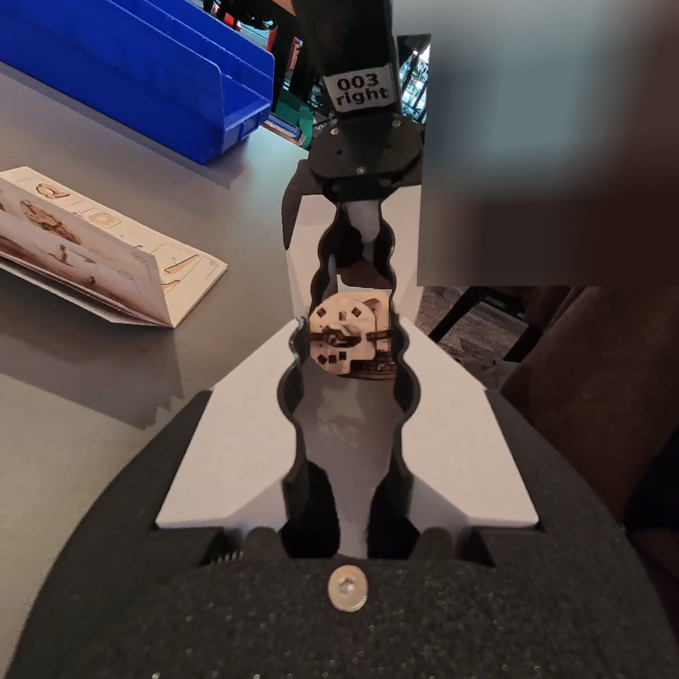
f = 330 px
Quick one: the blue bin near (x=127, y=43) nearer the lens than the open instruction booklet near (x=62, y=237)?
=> No
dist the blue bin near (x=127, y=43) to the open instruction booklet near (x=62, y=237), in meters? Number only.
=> 0.302
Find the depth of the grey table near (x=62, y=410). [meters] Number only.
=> 0.178
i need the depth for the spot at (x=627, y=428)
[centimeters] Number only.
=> 20.8
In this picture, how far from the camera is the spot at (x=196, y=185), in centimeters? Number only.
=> 37.8
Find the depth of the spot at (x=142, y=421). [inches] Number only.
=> 7.5
